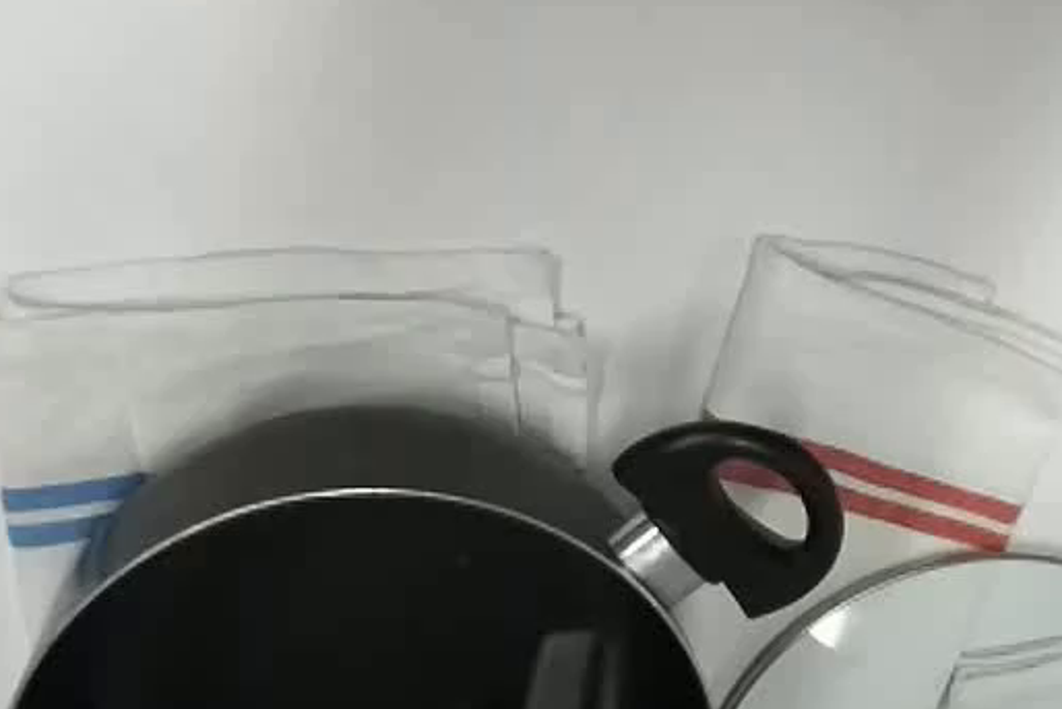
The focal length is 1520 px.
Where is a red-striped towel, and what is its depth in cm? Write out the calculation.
Location: (891, 362)
Endpoints: (832, 594), (941, 267)
Span in the image = sqrt((941 - 832)^2 + (594 - 267)^2) = 345 px
Physical span ≈ 14.5 cm
Distance = focal length * physical span / span in the image = 1520 * 14.5 / 345 = 63.9 cm
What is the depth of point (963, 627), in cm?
66.8
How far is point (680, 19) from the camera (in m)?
0.538
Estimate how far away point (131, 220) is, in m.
0.527
